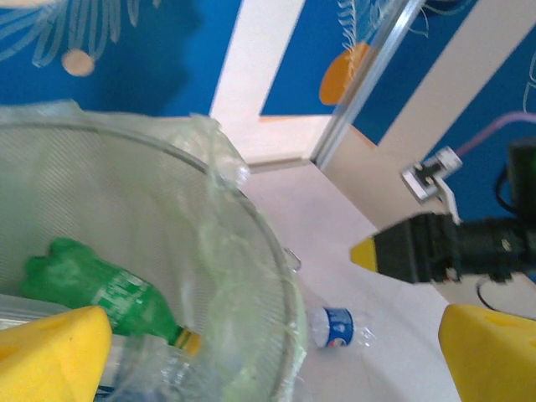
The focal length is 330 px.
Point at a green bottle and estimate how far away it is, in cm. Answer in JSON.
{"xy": [105, 290], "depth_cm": 27.4}
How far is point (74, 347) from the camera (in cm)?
7.9
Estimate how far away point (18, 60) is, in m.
0.396
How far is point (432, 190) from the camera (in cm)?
33.5
